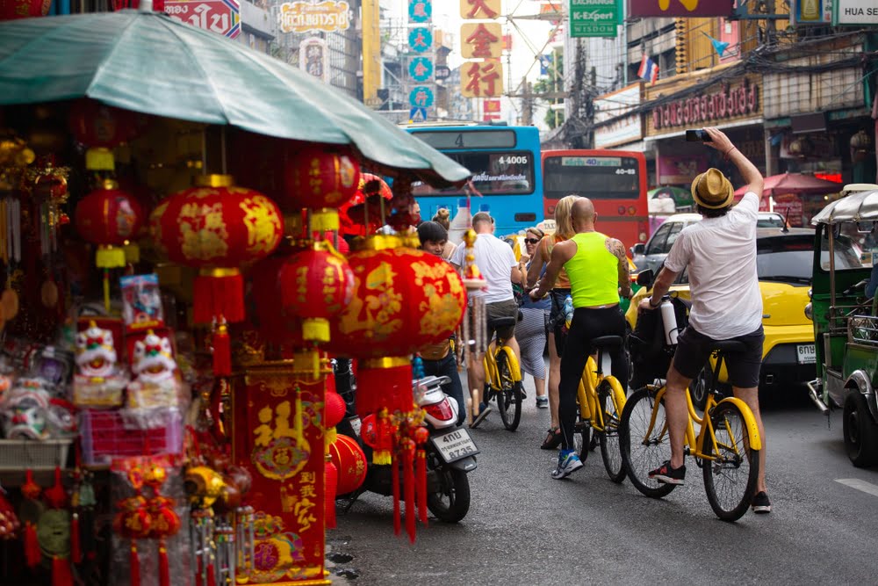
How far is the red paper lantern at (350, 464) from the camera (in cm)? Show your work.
Edge pixels: (337, 433), (348, 494)
Real size ~ 33.4 cm
Size in the image = sqrt((348 - 337)**2 + (494 - 433)**2) = 62 px
Focal length ~ 1110 px
Distance from the camera = focal length * real size / size in the image = 1110 * 33.4 / 62 = 598.0 cm
